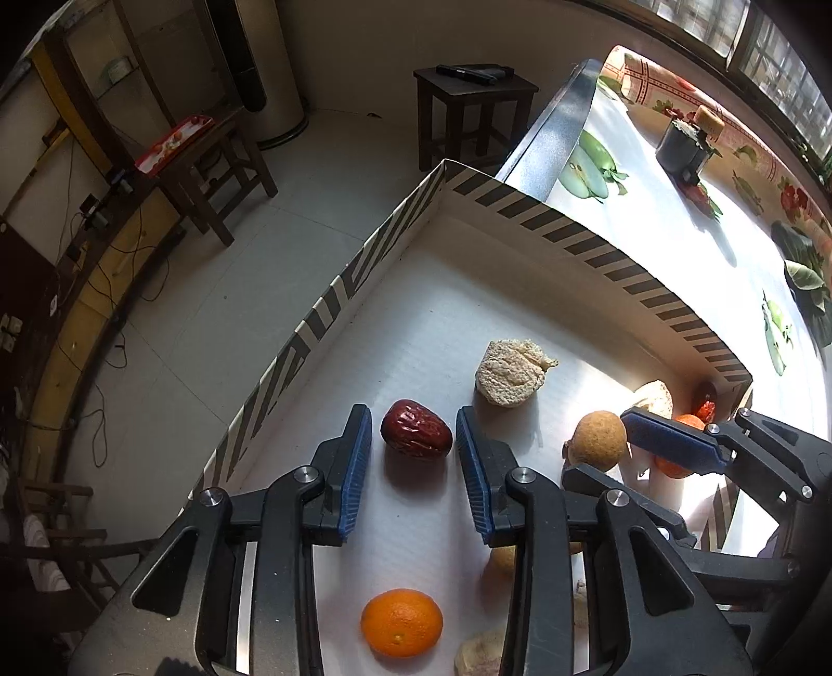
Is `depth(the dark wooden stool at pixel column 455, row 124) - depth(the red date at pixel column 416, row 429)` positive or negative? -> Positive
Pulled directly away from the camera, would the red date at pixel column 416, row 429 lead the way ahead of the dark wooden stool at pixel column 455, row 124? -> No
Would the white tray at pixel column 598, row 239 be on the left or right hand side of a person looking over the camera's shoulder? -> Right
